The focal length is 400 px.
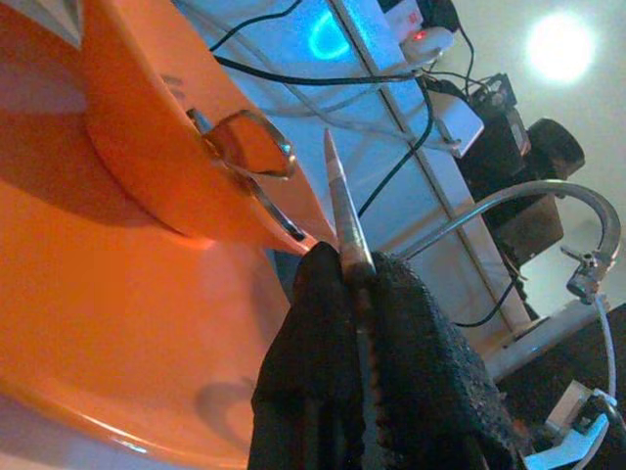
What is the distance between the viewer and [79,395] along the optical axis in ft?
0.302

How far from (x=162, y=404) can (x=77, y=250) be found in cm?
6.0

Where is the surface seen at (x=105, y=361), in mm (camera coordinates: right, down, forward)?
(-59, 35, 110)

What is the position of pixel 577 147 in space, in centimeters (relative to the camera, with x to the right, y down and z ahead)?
(50.9, -17.7, 76.1)

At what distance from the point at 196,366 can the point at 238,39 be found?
39.1cm

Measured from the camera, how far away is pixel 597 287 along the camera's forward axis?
0.422 meters

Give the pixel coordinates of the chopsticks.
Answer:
(341,206)

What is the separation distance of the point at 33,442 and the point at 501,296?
76.0 cm

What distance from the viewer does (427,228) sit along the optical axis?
642 mm

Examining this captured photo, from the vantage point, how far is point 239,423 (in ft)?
0.467

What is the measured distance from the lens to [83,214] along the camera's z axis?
0.478 feet

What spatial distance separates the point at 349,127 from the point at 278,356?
493 millimetres

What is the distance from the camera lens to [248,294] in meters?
0.233

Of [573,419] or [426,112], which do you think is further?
[426,112]

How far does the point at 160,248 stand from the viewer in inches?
7.08

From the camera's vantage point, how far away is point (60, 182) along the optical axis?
0.144 m

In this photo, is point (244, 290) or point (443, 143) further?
point (443, 143)

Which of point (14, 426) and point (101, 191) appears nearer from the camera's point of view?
point (14, 426)
